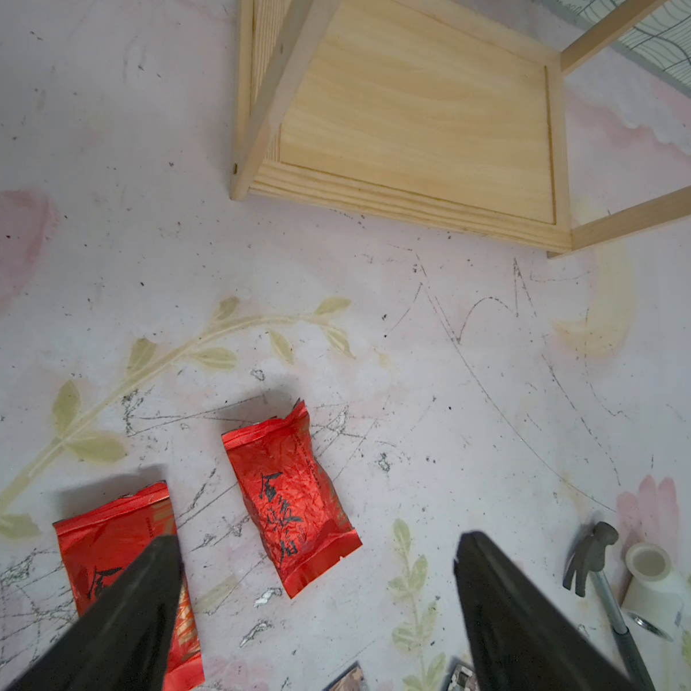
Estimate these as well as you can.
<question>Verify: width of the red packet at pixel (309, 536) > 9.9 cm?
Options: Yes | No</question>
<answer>No</answer>
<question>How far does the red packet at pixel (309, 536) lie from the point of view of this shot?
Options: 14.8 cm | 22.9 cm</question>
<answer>22.9 cm</answer>
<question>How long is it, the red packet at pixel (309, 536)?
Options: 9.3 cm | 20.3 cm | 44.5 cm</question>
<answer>9.3 cm</answer>
